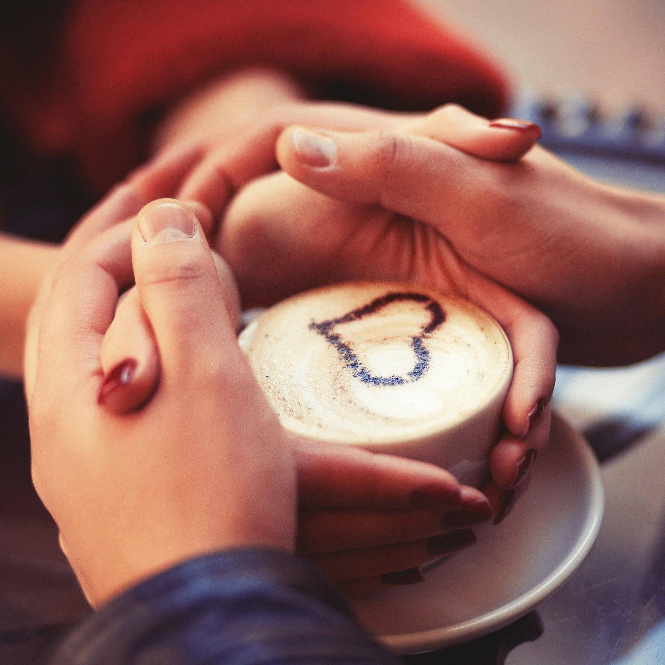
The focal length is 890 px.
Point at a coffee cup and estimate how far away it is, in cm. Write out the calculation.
Location: (386, 372)
Edge pixels: (241, 334), (502, 401)
Span in pixels = sqrt((502 - 241)^2 + (401 - 334)^2) = 269 px
Real span: about 10.0 cm
Distance = focal length * real span / span in pixels = 890 * 10.0 / 269 = 33.1 cm
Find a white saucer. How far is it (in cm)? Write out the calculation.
Location: (502, 558)
Edge pixels: (394, 649), (600, 474)
Span in pixels = sqrt((600 - 394)^2 + (649 - 474)^2) = 270 px
Real span: about 9.4 cm
Distance = focal length * real span / span in pixels = 890 * 9.4 / 270 = 31.0 cm
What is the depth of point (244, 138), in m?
0.46
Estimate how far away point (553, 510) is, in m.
0.33
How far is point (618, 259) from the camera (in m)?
0.37
